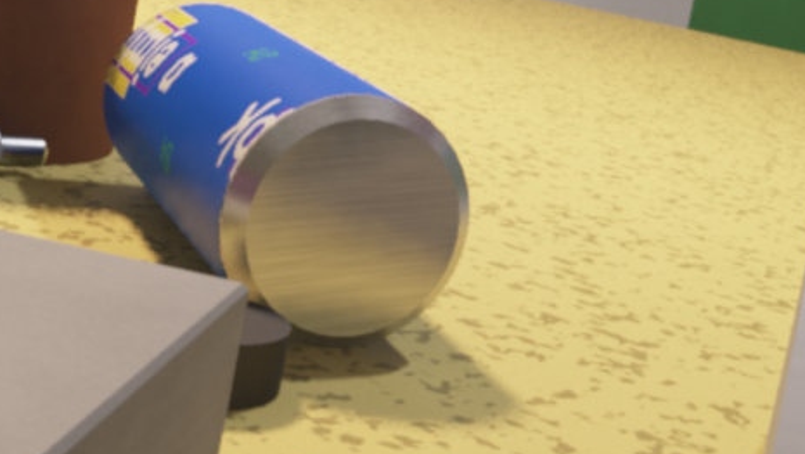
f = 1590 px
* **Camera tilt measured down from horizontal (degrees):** 13
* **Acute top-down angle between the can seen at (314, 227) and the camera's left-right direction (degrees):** 69
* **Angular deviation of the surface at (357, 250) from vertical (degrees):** 0
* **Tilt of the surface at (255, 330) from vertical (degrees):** 90
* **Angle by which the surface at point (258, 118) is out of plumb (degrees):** 42
